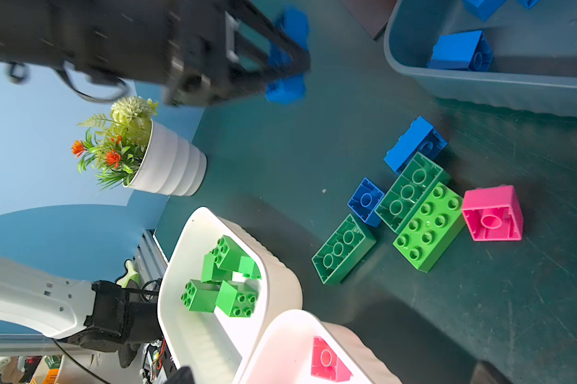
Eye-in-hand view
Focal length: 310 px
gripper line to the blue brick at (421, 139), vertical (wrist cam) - 15 mm up
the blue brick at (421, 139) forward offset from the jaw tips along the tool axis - 197 mm
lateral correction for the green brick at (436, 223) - right
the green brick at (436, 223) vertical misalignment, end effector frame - 35 mm down
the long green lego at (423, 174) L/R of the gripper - right
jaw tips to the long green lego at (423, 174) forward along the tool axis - 188 mm
